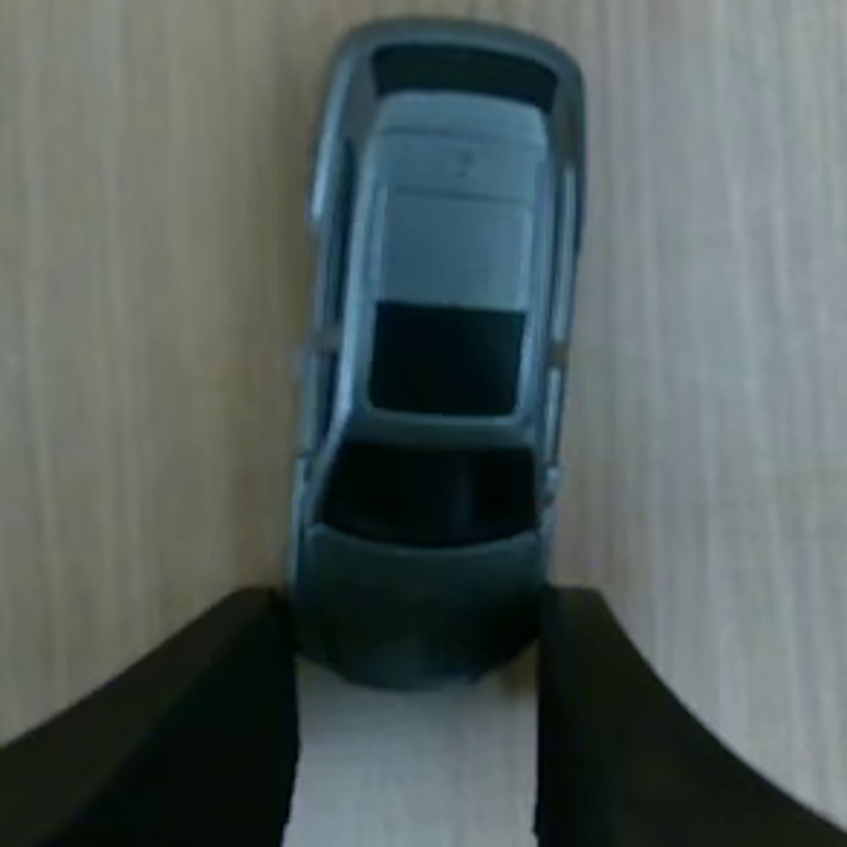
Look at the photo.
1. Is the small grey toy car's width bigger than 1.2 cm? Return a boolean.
True
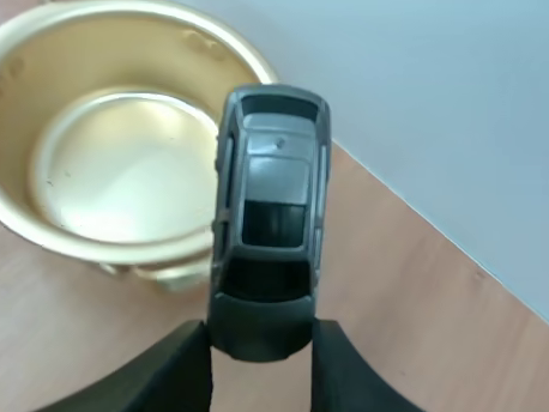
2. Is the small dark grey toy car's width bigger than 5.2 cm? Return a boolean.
False
